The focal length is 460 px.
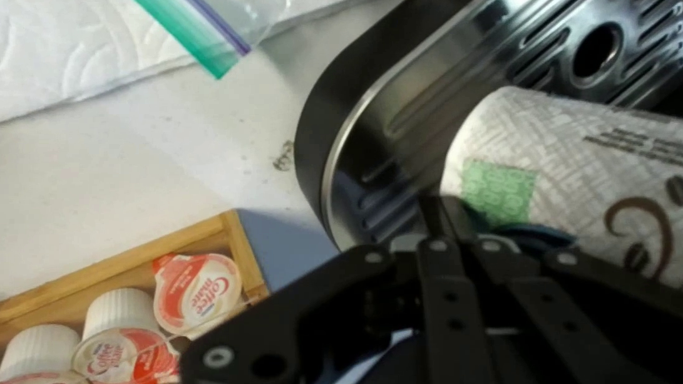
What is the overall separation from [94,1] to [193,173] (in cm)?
7.3

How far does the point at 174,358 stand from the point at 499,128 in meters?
0.158

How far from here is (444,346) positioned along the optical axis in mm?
82

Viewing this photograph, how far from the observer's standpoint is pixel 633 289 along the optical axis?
0.350 ft

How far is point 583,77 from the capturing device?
19.9 centimetres

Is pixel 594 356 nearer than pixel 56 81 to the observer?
Yes

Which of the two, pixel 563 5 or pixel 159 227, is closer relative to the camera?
pixel 563 5

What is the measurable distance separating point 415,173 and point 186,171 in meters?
0.095

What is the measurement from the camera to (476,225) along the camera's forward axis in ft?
0.516

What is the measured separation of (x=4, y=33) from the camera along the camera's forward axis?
140mm

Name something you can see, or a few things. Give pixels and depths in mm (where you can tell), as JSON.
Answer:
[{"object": "slotted metal tray", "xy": [499, 79], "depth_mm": 180}, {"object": "printed cup", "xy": [613, 179]}]

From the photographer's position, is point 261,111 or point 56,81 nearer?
point 56,81

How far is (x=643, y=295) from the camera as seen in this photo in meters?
0.105

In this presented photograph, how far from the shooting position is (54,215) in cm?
18.0

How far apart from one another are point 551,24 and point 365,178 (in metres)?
0.094

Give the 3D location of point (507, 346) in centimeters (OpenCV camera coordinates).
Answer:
(3.3, 3.1, 9.2)

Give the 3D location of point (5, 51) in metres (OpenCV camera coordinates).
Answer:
(-0.103, -0.043, 0.143)

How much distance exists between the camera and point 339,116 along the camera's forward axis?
16.9 centimetres
